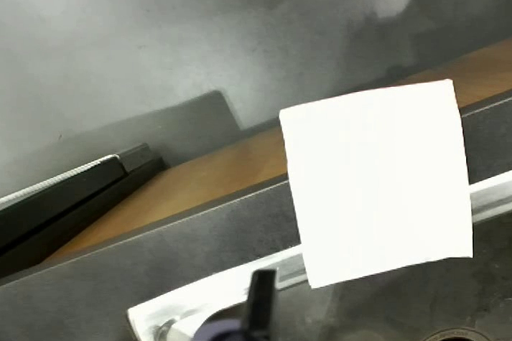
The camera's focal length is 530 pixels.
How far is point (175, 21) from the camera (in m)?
1.150
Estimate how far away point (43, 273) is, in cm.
46.0
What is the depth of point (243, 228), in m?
0.449
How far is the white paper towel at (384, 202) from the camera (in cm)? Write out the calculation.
Real span ≈ 15.0 cm
Opposite edges: (364, 91), (396, 267)
Span in the image = √((396 − 364)² + (267 − 91)²) = 179 px
Distance = focal length × real span ÷ span in the image = 530 × 15.0 ÷ 179 = 44.4 cm
